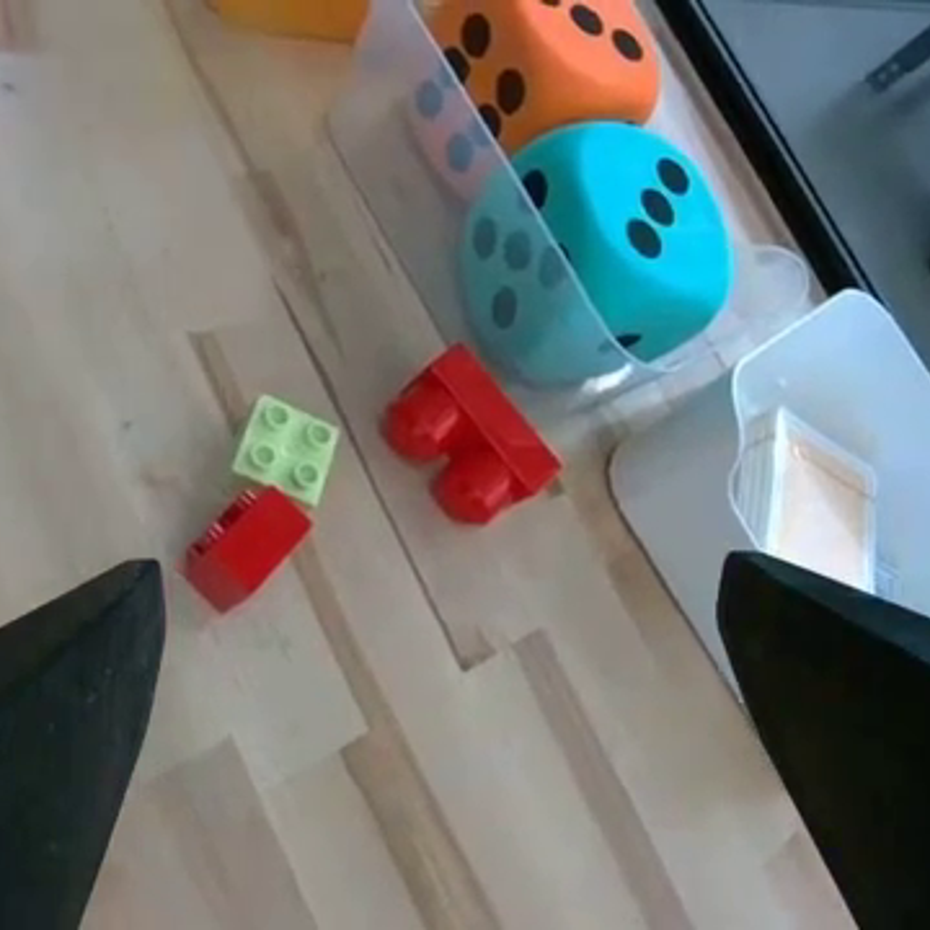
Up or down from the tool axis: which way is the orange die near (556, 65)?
up

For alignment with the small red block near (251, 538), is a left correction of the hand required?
yes

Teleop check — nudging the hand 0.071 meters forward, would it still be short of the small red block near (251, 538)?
yes

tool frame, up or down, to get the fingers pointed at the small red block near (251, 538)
down

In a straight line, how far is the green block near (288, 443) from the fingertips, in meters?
around 0.187 meters

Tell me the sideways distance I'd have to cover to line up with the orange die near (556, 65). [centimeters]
right by 5.6 centimeters

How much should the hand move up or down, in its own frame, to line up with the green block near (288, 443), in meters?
down by 0.040 meters

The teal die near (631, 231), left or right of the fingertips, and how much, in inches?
right by 3.1 inches

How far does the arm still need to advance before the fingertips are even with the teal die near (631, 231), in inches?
around 8.9 inches

